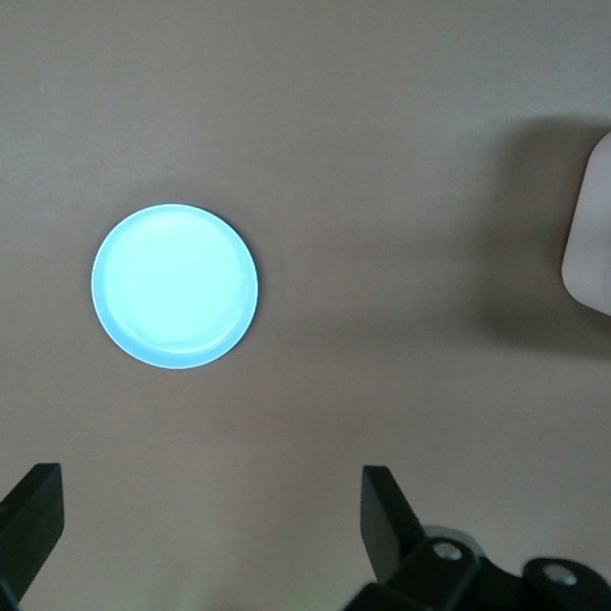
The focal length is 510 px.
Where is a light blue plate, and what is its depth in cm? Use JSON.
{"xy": [174, 276], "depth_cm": 57.6}
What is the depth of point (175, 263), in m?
0.573
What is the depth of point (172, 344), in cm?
59.1
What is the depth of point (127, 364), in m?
0.604
